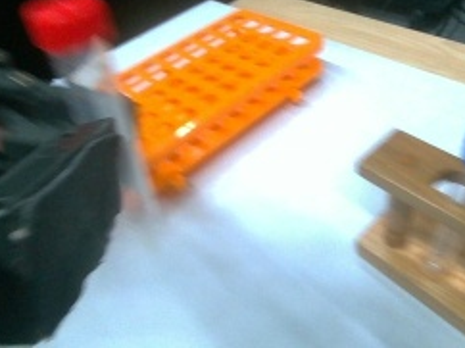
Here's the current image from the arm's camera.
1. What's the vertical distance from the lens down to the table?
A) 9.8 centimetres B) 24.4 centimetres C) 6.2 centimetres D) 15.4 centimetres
B) 24.4 centimetres
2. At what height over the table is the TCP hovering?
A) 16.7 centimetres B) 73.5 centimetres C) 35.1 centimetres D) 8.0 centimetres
A) 16.7 centimetres
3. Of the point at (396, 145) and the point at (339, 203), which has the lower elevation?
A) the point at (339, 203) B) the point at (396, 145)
A) the point at (339, 203)
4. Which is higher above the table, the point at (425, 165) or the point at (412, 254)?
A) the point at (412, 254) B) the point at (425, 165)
B) the point at (425, 165)
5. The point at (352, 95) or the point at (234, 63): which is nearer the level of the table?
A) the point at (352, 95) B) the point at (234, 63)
A) the point at (352, 95)
